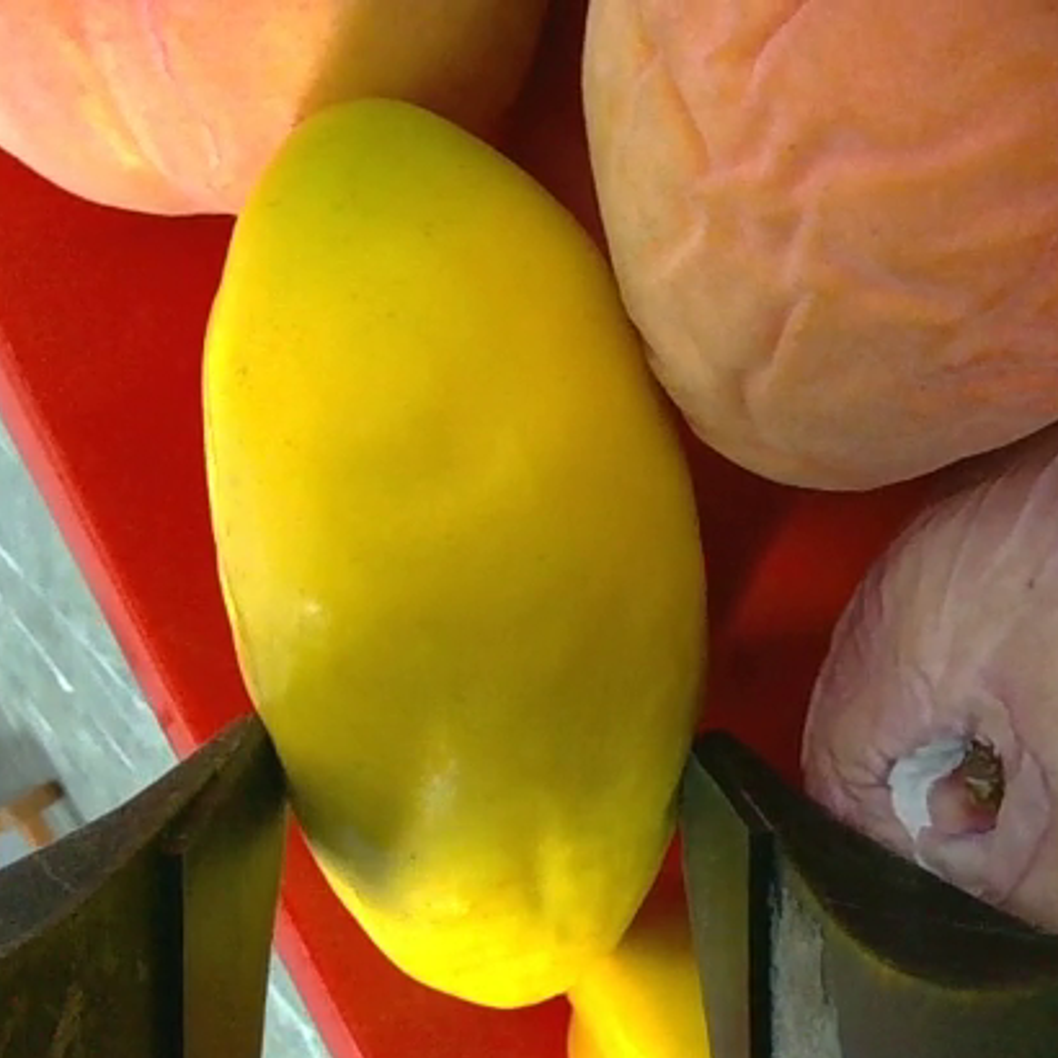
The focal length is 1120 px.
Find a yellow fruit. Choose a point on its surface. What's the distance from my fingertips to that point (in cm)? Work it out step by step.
Where the fingertips would meet: at (490, 755), depth ~ 14.9 cm
Yellow fruit: at (447, 470), depth ~ 10.3 cm
Forward = object depth - fingertip depth = 10.3 - 14.9 = -4.6 cm
Right of the fingertips ~ -0.2 cm
Down from the fingertips ~ -3.2 cm
Straight-line distance = sqrt(forward**2 + right**2 + down**2) = sqrt((-4.6)**2 + (-0.2)**2 + (-3.2)**2) = 5.6 cm
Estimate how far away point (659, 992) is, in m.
0.15
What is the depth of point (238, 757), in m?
0.12
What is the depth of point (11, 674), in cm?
51.9
